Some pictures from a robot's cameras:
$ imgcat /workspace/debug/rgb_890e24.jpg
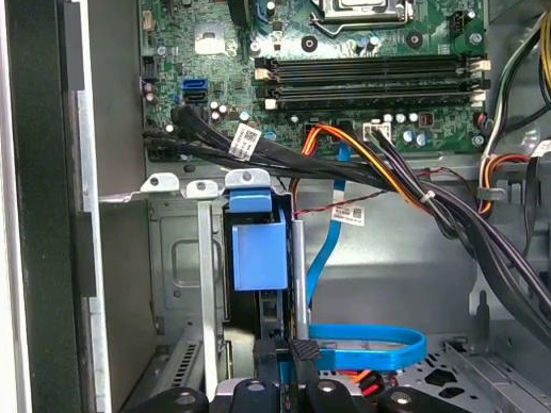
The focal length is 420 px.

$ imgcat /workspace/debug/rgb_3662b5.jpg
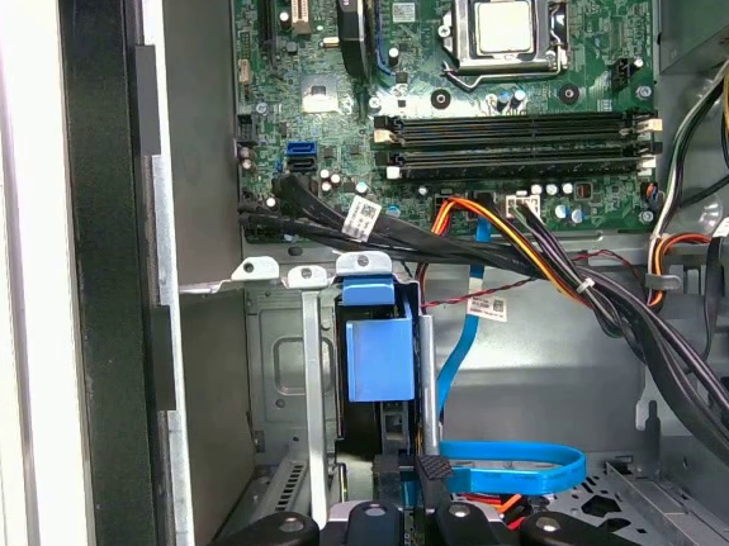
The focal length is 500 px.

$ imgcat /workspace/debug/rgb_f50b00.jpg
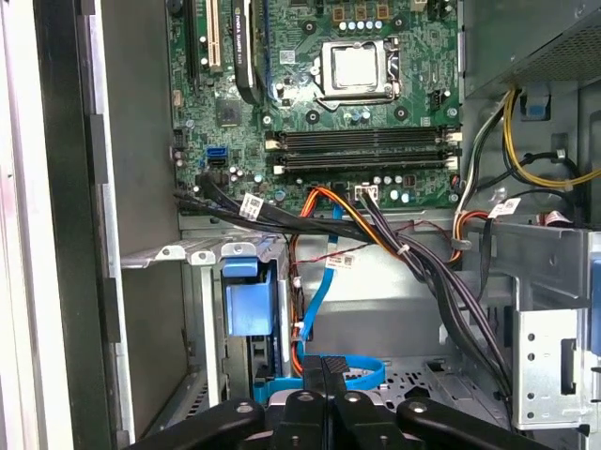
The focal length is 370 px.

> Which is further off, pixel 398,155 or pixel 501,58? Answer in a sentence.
It would be pixel 398,155.
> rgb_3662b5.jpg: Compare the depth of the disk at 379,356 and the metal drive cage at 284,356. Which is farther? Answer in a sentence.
The metal drive cage is deeper.
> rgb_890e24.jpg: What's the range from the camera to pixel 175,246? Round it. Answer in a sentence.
The depth is 32 centimeters.
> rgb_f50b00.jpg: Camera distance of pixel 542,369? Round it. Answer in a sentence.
Pixel 542,369 sits about 18 centimeters away.
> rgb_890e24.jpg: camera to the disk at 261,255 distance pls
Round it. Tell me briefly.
Somewhere near 17 centimeters.
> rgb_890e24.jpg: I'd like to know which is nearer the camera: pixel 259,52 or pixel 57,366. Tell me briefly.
Pixel 57,366, it seems.
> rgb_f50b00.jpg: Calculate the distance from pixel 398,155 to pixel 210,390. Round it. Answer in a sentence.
The distance is about 23 centimeters.
